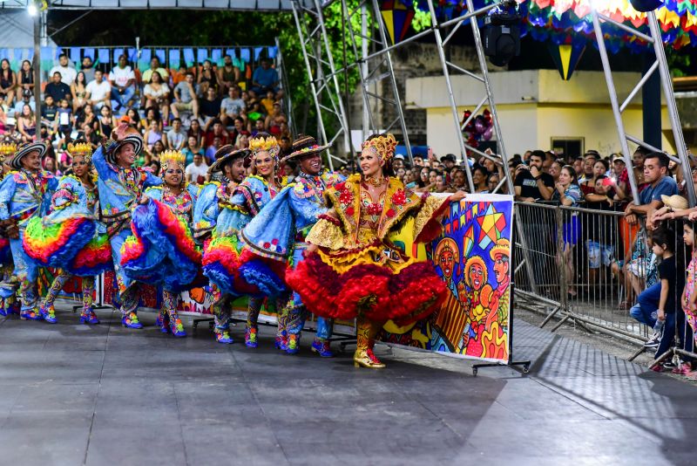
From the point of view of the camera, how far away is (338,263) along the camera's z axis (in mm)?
8445

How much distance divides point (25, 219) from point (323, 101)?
61.5 feet

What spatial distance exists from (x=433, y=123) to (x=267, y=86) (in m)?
4.25

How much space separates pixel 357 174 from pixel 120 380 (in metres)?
2.41

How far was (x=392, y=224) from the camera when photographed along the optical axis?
27.8 feet

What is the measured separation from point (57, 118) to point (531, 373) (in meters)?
17.3

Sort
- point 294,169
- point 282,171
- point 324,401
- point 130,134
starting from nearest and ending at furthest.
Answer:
1. point 324,401
2. point 130,134
3. point 282,171
4. point 294,169

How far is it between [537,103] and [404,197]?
1628cm

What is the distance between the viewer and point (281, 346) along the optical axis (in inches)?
381

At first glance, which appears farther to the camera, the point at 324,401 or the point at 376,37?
the point at 376,37

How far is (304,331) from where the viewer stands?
10.8 meters

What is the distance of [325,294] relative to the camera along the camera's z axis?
27.5 ft

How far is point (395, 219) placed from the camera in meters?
8.45

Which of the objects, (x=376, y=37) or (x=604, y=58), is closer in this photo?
(x=604, y=58)

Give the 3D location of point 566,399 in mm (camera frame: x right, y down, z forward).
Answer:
(1493, 1135, 7465)

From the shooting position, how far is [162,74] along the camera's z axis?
24.3 metres

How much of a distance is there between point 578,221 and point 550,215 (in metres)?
0.76

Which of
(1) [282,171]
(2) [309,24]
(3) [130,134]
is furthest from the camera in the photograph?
(2) [309,24]

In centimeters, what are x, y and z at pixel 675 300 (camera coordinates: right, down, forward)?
(253, 52, 845)

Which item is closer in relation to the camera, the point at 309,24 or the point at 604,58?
the point at 604,58

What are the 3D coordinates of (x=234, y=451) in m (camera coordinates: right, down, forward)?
(-0.63, 1.20, 6.01)

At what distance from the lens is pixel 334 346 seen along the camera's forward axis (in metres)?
9.91

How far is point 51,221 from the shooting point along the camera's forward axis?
11.3 m
